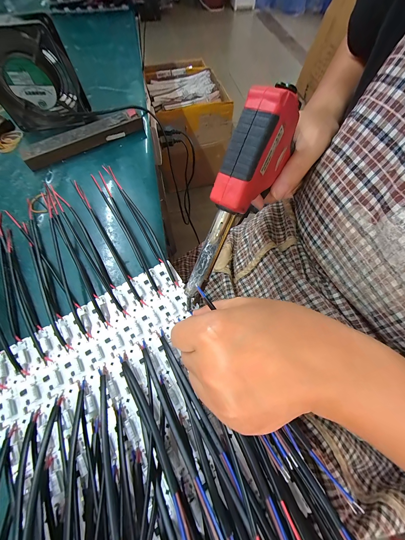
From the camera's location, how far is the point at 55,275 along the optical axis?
0.23 meters

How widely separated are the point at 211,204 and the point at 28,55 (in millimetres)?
1004

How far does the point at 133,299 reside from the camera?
0.719ft

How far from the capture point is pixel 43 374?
0.617ft

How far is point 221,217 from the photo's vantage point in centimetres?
16.8

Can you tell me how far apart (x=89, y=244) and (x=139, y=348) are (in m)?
0.14

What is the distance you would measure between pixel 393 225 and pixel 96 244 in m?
0.28

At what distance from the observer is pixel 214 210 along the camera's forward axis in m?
1.30

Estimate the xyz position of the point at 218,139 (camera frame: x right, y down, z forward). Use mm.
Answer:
(80, -666, 1043)

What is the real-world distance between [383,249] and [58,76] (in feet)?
1.68

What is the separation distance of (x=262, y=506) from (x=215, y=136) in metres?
1.22

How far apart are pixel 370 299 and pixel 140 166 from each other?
1.101 ft

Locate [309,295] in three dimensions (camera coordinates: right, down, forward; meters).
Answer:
(0.106, 0.025, 0.203)

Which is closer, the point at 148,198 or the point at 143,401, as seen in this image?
the point at 143,401

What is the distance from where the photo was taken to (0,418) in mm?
173

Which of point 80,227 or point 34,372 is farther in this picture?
point 80,227

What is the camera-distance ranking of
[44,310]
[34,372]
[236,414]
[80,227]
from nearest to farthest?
[236,414] → [34,372] → [44,310] → [80,227]

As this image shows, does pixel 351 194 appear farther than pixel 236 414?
Yes

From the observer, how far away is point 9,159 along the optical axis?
0.33 meters

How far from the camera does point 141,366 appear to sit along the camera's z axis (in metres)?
0.19

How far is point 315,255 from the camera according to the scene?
0.668 ft

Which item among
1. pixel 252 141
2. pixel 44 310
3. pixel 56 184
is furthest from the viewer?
pixel 56 184

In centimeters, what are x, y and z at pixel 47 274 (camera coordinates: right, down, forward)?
(-17.8, 0.5, 23.4)
